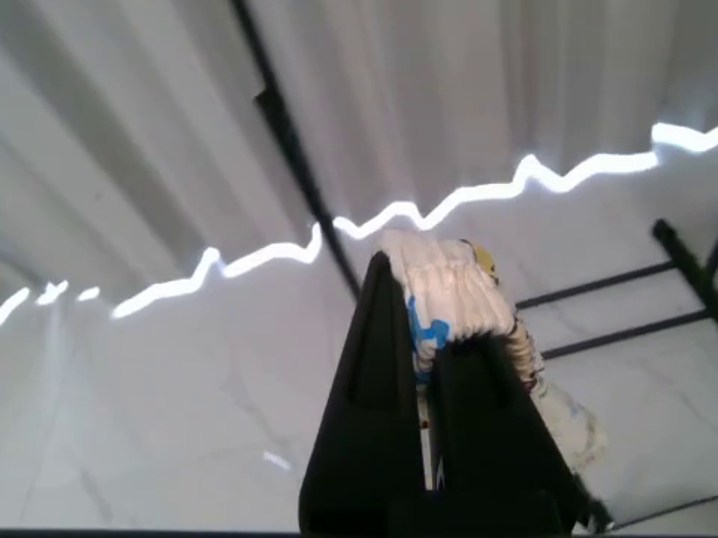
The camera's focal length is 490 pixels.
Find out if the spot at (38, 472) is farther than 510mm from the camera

Yes.

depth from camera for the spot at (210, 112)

Approx. 1106mm.

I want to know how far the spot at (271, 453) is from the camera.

Approx. 1100mm.

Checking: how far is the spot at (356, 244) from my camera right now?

Approx. 1398mm.

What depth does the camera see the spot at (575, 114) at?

Approx. 1198mm.

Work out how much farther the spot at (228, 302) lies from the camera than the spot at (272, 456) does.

Approx. 288mm.

